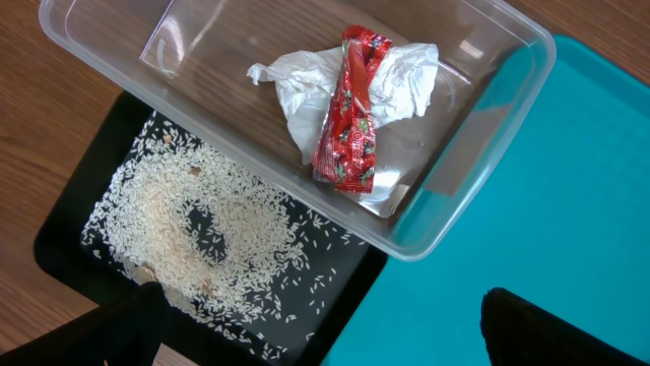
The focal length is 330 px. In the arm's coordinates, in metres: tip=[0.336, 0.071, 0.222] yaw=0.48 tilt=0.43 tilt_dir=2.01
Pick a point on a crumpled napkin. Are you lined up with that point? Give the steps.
Crumpled napkin: pixel (306, 85)
Spot straight below the gripper: (321, 213)
Gap right in the picture ≈ -0.014 m
Gap up in the picture ≈ 0.109 m
Picture right, in the arm's axes = (cos(yaw), sin(yaw)) = (cos(0.48), sin(0.48)) = (0.887, 0.462)
Picture up, in the arm's axes = (-sin(yaw), cos(yaw)) = (-0.462, 0.887)
Move = gap right · picture right + gap up · picture up = -0.014 · (0.887, 0.462) + 0.109 · (-0.462, 0.887) = (-0.063, 0.090) m
Target = tip + move = (0.336, 0.071) + (-0.063, 0.090) = (0.273, 0.161) m
Length of the move = √((-0.063)² + 0.090²) = 0.110 m
Lined up (within 0.02 m)? 0.110 ≥ 0.02, so no
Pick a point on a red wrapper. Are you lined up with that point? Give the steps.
Red wrapper: pixel (350, 113)
Spot straight below the gripper: (321, 213)
Gap right in the picture ≈ 0.022 m
Gap up in the picture ≈ 0.085 m
Picture right, in the arm's axes = (cos(yaw), sin(yaw)) = (cos(0.48), sin(0.48)) = (0.887, 0.462)
Picture up, in the arm's axes = (-sin(yaw), cos(yaw)) = (-0.462, 0.887)
Move = gap right · picture right + gap up · picture up = 0.022 · (0.887, 0.462) + 0.085 · (-0.462, 0.887) = (-0.020, 0.086) m
Target = tip + move = (0.336, 0.071) + (-0.020, 0.086) = (0.316, 0.157) m
Length of the move = √((-0.020)² + 0.086²) = 0.088 m
Lined up (within 0.02 m)? 0.088 ≥ 0.02, so no
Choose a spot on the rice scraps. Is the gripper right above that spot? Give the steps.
Rice scraps: pixel (194, 229)
Spot straight below the gripper: (321, 213)
Gap right in the picture ≈ -0.125 m
Gap up in the picture ≈ -0.016 m
Picture right, in the arm's axes = (cos(yaw), sin(yaw)) = (cos(0.48), sin(0.48)) = (0.887, 0.462)
Picture up, in the arm's axes = (-sin(yaw), cos(yaw)) = (-0.462, 0.887)
Move = gap right · picture right + gap up · picture up = -0.125 · (0.887, 0.462) + (-0.016) · (-0.462, 0.887) = (-0.103, -0.072) m
Target = tip + move = (0.336, 0.071) + (-0.103, -0.072) = (0.233, -0.001) m
Length of the move = √((-0.103)² + (-0.072)²) = 0.126 m
Lined up (within 0.02 m)? 0.126 ≥ 0.02, so no
